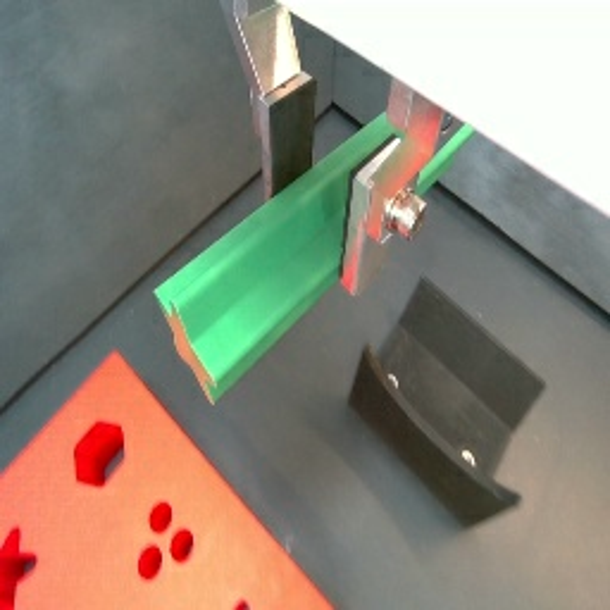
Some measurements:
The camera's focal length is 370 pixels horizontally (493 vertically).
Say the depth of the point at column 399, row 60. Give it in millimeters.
Maybe 76 millimeters.
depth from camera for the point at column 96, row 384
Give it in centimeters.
That's 27.5 centimeters.
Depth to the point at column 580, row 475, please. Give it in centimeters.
Maybe 30.7 centimeters.
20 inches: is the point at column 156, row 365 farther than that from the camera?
no
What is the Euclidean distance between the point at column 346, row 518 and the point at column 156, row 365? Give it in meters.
0.192 meters
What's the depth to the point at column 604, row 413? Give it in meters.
It's 0.330 meters away.
